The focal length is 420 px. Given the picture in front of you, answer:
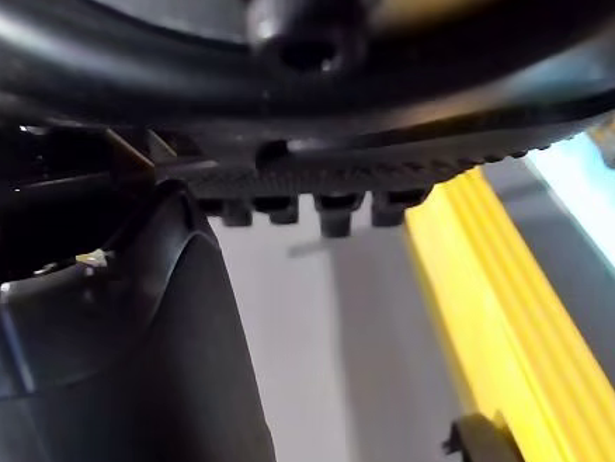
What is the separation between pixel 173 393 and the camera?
0.204 feet

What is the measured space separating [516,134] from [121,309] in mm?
63

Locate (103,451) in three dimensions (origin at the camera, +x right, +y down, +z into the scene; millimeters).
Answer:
(-29, 31, 56)

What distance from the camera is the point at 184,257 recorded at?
6.8 centimetres

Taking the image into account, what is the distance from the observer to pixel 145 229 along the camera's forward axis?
0.061m

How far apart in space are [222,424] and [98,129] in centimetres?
5.2

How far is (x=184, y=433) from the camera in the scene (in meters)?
0.063

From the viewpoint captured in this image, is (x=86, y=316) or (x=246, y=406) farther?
(x=246, y=406)

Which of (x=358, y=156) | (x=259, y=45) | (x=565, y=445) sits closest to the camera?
(x=259, y=45)

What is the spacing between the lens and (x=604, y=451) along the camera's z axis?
0.217 meters

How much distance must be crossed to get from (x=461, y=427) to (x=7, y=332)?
13.80 inches

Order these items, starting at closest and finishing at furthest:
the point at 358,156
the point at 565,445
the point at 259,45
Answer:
the point at 259,45
the point at 358,156
the point at 565,445

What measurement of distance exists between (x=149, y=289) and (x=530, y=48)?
0.058 m

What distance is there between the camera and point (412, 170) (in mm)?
77

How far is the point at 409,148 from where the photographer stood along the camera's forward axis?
0.070 m

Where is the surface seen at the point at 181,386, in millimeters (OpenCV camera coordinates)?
(-20, 24, 64)

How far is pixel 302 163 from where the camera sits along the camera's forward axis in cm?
7.4

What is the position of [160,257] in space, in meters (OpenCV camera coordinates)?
(-0.023, 0.004, 0.063)

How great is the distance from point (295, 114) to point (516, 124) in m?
0.032

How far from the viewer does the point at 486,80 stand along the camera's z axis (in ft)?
0.188

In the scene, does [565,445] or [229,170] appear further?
[565,445]

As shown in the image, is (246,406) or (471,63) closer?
(471,63)

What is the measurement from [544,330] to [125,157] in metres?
0.262
